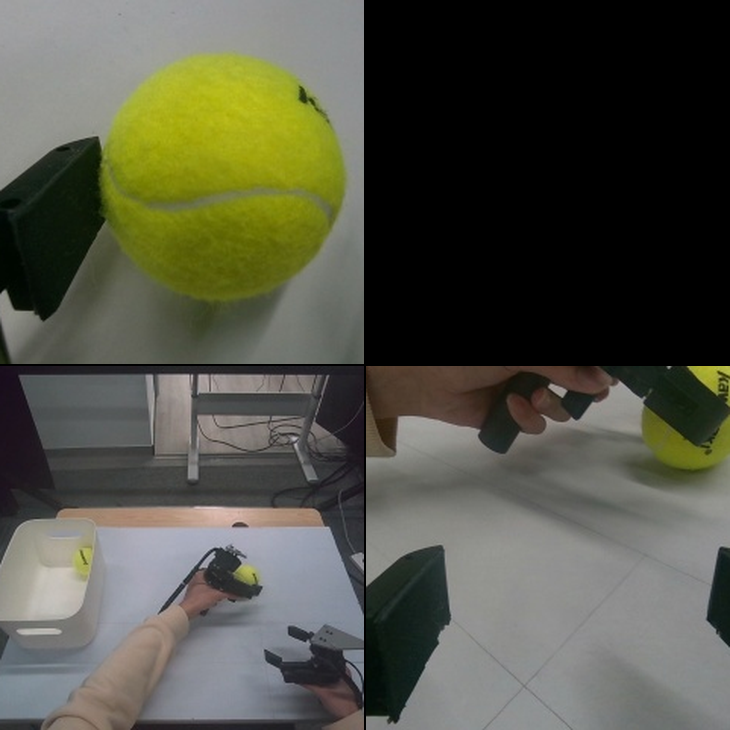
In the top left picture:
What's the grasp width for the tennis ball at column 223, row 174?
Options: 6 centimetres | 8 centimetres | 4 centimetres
6 centimetres
